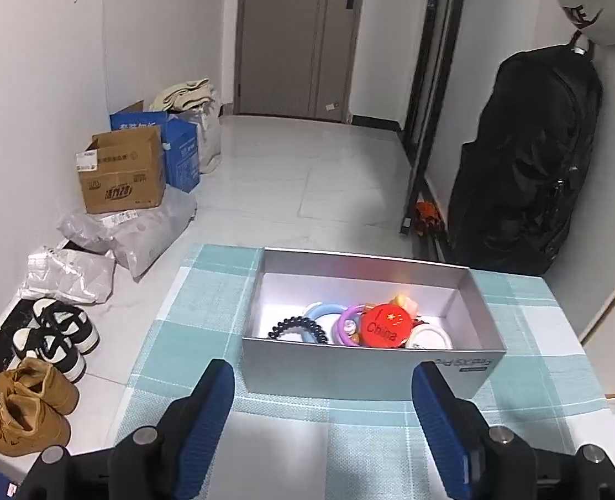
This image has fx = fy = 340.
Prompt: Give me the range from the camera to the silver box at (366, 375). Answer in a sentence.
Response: From where the picture was taken, the silver box at (366, 375) is about 0.212 m away.

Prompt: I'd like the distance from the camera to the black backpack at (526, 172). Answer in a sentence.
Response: The camera is separated from the black backpack at (526, 172) by 0.432 m.

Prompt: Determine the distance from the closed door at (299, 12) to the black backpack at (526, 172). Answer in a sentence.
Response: In the real scene, the closed door at (299, 12) and the black backpack at (526, 172) are separated by 2.166 m, point to point.

